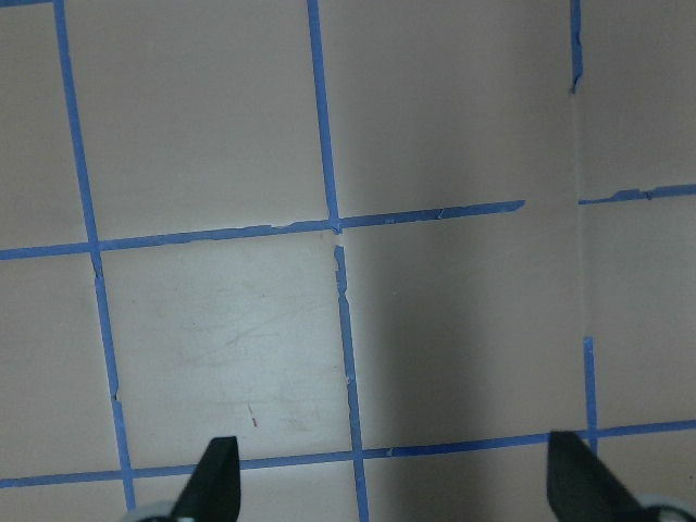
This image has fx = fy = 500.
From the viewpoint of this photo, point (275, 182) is 0.488 meters away.
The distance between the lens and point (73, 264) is 0.499 meters.
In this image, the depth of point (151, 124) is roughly 0.483 meters.
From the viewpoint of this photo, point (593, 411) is 0.512 meters away.
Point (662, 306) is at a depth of 0.499 meters.
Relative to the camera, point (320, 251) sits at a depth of 0.496 meters.
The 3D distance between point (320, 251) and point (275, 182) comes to 0.080 meters.
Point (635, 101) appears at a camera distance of 0.478 meters.
